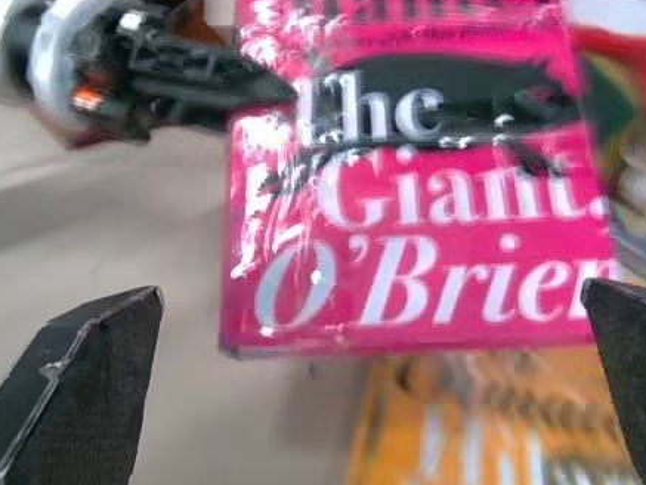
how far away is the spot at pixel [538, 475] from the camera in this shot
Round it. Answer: 0.25 m
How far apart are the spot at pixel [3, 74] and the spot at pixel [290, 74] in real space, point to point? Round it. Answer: 0.15 m
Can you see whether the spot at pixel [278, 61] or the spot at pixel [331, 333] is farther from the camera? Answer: the spot at pixel [278, 61]
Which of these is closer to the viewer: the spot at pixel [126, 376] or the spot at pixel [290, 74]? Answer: the spot at pixel [126, 376]
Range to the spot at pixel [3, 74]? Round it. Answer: 0.28 m
